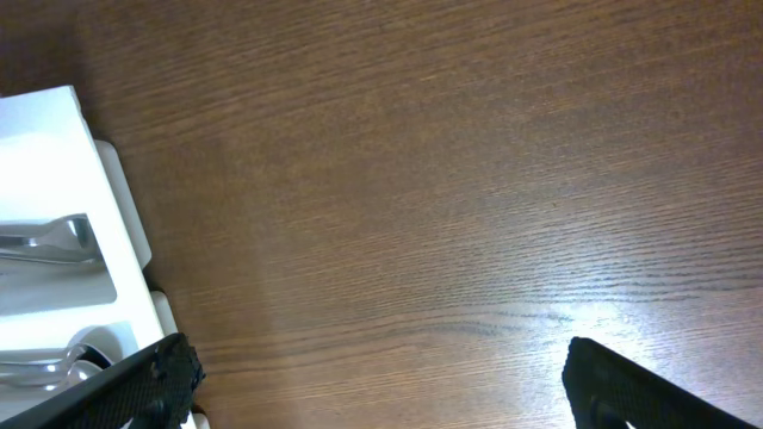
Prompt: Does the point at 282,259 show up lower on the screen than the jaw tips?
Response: No.

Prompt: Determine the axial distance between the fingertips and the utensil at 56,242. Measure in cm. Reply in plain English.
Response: Estimated 15.3 cm.

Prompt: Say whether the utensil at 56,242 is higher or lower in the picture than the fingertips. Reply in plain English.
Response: The utensil at 56,242 is higher in the picture.

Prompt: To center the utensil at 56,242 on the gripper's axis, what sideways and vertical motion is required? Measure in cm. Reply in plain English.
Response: It's 21.8 cm to the left and 5.4 cm down.

